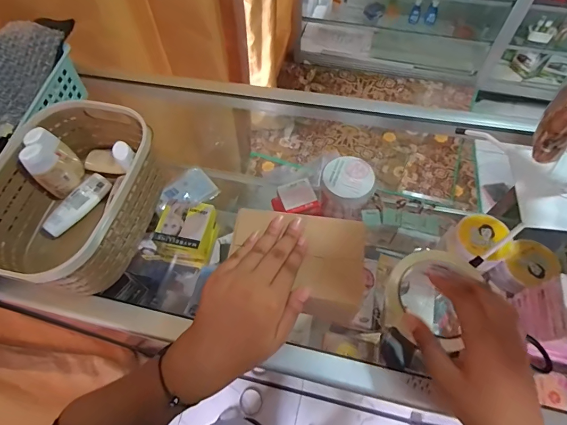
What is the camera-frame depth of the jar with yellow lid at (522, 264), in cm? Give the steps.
Edges: (546, 247), (505, 294)
Actual span across the line of sight ~ 10.1 cm
Apparent span = sqrt((546 - 505)**2 + (294 - 247)**2) = 62 px
Focal length ~ 360 px
Distance = focal length * actual span / apparent span = 360 * 10.1 / 62 = 58.6 cm
